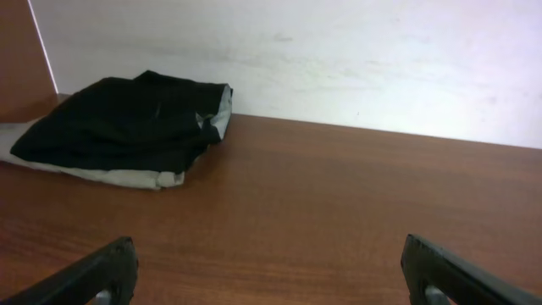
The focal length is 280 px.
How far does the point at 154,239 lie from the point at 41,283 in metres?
0.26

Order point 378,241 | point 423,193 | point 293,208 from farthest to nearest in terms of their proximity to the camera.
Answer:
point 423,193
point 293,208
point 378,241

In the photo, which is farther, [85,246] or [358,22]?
[358,22]

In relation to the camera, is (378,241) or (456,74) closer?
(378,241)

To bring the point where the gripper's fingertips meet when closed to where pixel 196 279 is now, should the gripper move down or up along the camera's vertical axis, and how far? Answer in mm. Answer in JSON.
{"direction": "down", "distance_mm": 90}

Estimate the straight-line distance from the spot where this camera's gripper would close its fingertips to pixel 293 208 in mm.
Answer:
281

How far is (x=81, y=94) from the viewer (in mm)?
475

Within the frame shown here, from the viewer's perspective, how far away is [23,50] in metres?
0.56

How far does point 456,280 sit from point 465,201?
0.43 m

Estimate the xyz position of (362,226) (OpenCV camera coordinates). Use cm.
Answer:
(11.7, 9.4, 35.2)

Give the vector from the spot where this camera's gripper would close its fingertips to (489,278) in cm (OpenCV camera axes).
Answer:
(5.2, -0.4, -3.1)

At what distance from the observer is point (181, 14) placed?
545mm

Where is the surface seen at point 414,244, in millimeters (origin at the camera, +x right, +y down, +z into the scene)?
(46, 30, 88)

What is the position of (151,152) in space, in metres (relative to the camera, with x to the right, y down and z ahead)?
(-0.163, 0.000, 0.370)

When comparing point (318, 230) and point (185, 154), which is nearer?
point (318, 230)

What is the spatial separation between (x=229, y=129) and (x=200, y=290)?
0.35 meters

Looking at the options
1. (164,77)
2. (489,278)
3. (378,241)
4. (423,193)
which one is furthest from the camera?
(164,77)

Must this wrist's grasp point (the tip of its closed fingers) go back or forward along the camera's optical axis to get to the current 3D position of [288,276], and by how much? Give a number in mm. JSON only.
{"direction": "forward", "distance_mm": 185}

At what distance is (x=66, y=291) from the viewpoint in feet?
0.21

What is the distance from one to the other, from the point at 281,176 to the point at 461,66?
43.3cm

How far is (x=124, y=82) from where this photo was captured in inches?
21.34

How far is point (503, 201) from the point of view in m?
0.43

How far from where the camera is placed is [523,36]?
0.51 m

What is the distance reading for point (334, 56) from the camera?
1.827 ft

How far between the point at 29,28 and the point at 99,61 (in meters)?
0.14

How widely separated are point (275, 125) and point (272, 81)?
9.6 cm

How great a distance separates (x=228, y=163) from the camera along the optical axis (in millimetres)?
454
